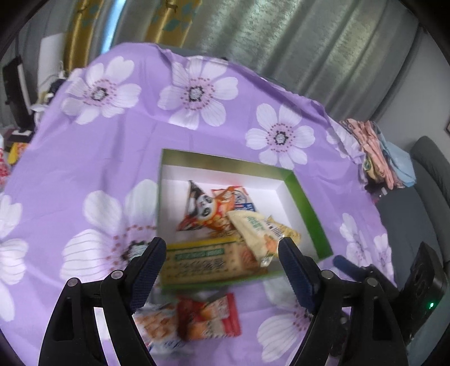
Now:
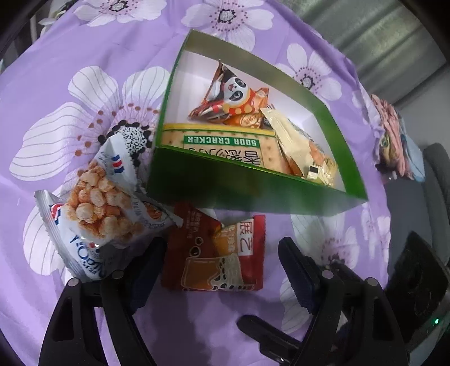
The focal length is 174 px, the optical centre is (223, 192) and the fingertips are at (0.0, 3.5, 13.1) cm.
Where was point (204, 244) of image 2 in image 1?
[196, 316]
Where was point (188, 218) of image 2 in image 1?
[184, 304]
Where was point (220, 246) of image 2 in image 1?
[206, 315]
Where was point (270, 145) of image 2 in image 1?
[231, 249]
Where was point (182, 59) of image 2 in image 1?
[163, 173]
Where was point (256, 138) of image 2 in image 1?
[222, 246]
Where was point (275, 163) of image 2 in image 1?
[236, 262]
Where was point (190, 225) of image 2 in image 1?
[186, 308]
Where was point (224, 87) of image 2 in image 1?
[197, 203]
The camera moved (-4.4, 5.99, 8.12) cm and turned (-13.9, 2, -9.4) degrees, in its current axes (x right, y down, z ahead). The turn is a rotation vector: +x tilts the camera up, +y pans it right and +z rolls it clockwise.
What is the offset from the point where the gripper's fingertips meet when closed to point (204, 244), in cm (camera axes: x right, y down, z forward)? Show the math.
Same point in image 1: (196, 316)
Lens distortion: too large to triangulate
Estimated depth ≈ 11.0 cm
Right of the camera = (x − centre x) × depth ÷ focal length = (204 − 223) × 11.0 ÷ 174 = -1.2 cm
Down from the camera = (y − centre y) × depth ÷ focal length = (244 − 192) × 11.0 ÷ 174 = 3.3 cm
From the fingertips = (right, down, depth) − fingertips = (-1.2, 3.3, 11.0) − (0.0, 3.5, 13.1) = (-1.2, -0.2, -2.1) cm
Would the fingertips close on that exact spot? yes
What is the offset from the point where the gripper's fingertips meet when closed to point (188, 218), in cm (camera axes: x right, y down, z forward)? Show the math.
Same point in image 1: (184, 304)
Lens distortion: too large to triangulate
Estimated depth ≈ 11.2 cm
Right of the camera = (x − centre x) × depth ÷ focal length = (188 − 223) × 11.2 ÷ 174 = -2.3 cm
Down from the camera = (y − centre y) × depth ÷ focal length = (218 − 192) × 11.2 ÷ 174 = 1.7 cm
From the fingertips = (right, down, depth) − fingertips = (-2.3, 1.7, 11.2) − (0.0, 3.5, 13.1) = (-2.3, -1.8, -1.9) cm
Would the fingertips close on that exact spot? no
